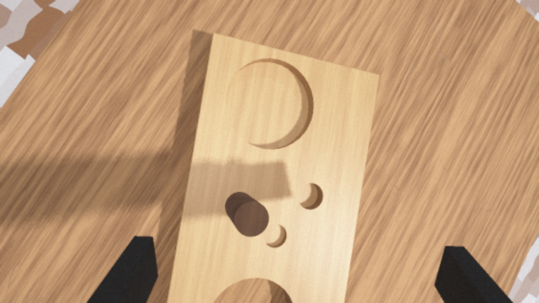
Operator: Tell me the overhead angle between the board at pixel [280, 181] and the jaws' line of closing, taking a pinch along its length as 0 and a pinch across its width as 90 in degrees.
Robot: around 82°
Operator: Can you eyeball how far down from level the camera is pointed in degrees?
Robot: around 76°
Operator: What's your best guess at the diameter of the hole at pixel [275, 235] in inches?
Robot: around 0.5 inches
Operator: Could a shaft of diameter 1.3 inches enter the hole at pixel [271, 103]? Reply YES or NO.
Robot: YES
